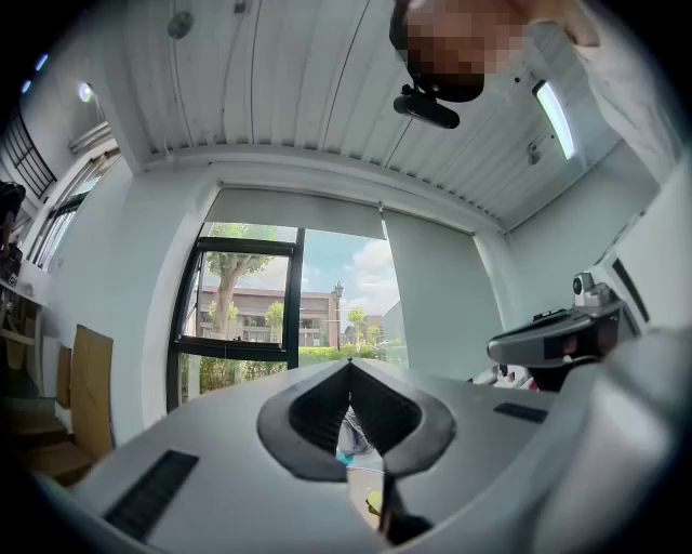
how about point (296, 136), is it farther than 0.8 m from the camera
yes
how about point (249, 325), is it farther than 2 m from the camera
no
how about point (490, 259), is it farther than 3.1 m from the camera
no
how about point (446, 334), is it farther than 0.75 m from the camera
yes
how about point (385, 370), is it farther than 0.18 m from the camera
no
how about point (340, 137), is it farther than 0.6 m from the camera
yes
